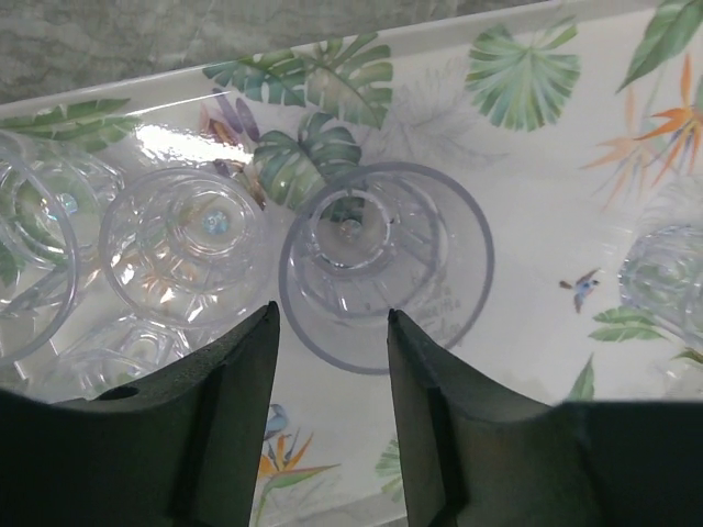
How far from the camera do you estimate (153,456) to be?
2.31 inches

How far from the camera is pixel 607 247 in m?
0.287

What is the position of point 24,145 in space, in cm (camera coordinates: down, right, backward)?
(-5.8, -15.7, -20.5)

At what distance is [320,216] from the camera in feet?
0.791

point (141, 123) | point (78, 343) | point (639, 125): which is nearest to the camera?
point (141, 123)

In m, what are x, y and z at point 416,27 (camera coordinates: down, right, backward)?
(-0.122, 0.034, -0.218)

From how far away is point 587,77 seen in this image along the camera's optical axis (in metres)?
0.250

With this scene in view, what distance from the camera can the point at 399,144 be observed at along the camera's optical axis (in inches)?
9.39

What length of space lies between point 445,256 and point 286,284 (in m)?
0.098

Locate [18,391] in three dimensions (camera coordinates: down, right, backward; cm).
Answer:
(7.1, -18.8, -24.1)

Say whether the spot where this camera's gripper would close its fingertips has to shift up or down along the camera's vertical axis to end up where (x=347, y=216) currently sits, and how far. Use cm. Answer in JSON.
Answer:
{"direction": "up", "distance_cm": 4.6}

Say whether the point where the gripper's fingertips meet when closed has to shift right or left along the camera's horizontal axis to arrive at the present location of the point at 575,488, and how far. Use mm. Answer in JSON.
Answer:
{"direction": "right", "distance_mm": 24}

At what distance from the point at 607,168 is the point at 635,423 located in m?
0.287

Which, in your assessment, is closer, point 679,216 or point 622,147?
point 622,147

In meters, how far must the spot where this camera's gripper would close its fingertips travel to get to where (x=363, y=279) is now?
0.109

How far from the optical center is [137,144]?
0.702 ft

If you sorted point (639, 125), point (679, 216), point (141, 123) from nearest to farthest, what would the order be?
point (141, 123) < point (639, 125) < point (679, 216)

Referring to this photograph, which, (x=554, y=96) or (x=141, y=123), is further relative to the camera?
(x=554, y=96)

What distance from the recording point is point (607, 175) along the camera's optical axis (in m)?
0.271

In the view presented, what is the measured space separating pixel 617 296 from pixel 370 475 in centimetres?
21.6

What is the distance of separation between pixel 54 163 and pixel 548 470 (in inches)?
9.73

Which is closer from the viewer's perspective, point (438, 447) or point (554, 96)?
point (438, 447)

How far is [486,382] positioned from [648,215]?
272 millimetres

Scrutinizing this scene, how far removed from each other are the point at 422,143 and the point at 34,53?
19.5 centimetres

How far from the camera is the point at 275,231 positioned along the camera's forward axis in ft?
0.783

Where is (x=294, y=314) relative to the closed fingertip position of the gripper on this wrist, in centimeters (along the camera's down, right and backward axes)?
(1.1, -2.7, -10.6)

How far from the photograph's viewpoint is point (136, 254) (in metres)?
0.229
